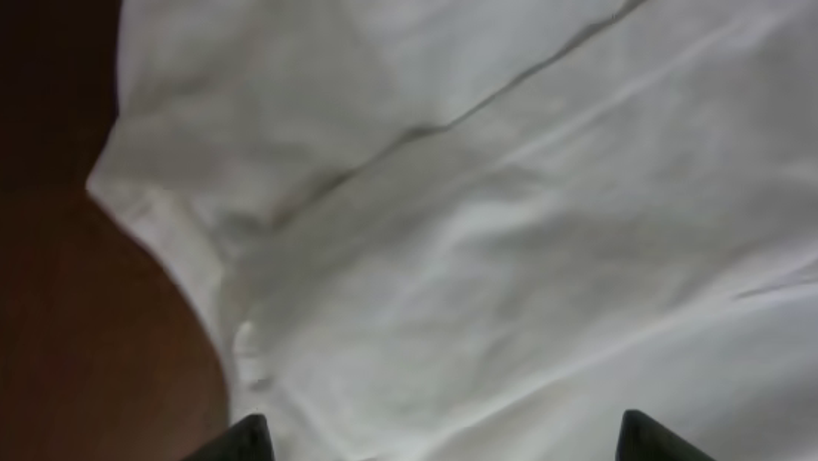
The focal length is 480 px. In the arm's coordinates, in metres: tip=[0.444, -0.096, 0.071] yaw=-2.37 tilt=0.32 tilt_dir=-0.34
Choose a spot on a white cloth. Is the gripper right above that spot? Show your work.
White cloth: at (479, 267)
Where the gripper would land: (479, 327)
Offset right in the image ≈ 0.000 m
Offset up in the image ≈ 0.021 m
Image right, in the arm's axes = (cos(yaw), sin(yaw)) = (cos(-2.37), sin(-2.37)) = (-0.717, -0.697)
Image up, in the arm's axes = (-sin(yaw), cos(yaw)) = (0.697, -0.717)
Move = offset right × image right + offset up × image up = 0.000 × (-0.717, -0.697) + 0.021 × (0.697, -0.717) = (0.015, -0.015) m
New position = tip + move = (0.444, -0.096) + (0.015, -0.015) = (0.459, -0.111) m
Length of the move = √(0.015² + (-0.015)²) = 0.021 m
Lined up (within 0.02 m)? 0.021 ≥ 0.02, so no
